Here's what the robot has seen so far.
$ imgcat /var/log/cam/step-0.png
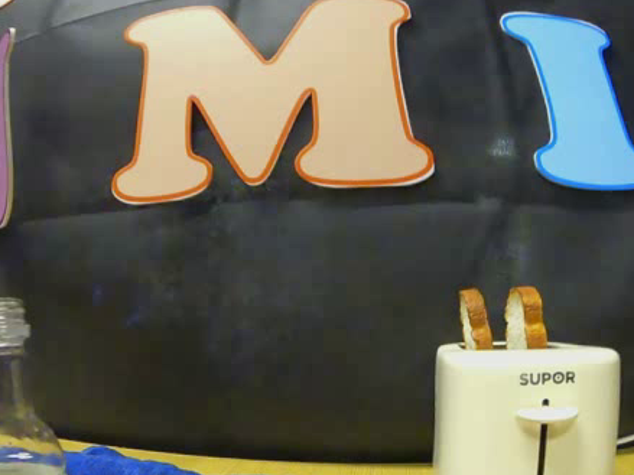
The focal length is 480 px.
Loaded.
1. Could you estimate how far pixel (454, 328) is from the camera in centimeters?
About 49 cm.
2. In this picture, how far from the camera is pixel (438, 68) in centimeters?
About 54 cm.
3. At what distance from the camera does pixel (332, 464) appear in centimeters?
About 51 cm.
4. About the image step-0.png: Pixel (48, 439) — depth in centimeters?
About 16 cm.
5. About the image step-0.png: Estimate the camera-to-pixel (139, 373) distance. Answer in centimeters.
About 53 cm.
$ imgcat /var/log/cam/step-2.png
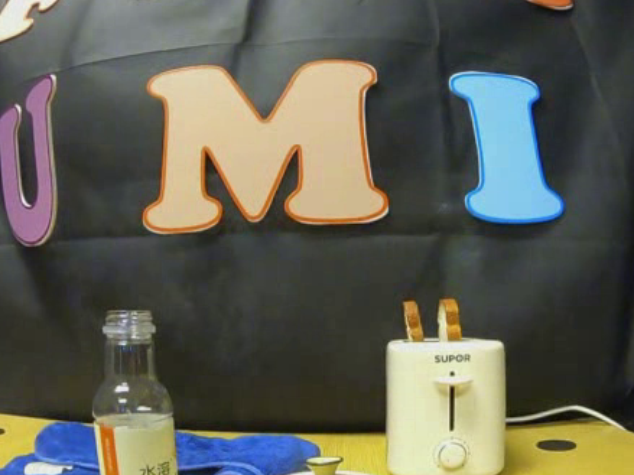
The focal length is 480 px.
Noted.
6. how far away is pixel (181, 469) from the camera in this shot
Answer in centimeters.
About 39 cm.
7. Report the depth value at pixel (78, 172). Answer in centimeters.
About 72 cm.
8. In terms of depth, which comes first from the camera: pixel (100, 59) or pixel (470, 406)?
Pixel (470, 406).
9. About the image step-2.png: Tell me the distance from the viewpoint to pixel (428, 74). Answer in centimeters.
About 74 cm.
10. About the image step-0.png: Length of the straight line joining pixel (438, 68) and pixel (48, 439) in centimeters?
About 58 cm.
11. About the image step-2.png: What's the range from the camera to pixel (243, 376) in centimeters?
About 69 cm.
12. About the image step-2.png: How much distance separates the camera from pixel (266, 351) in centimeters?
About 69 cm.
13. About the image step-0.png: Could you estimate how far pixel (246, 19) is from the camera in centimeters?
About 58 cm.
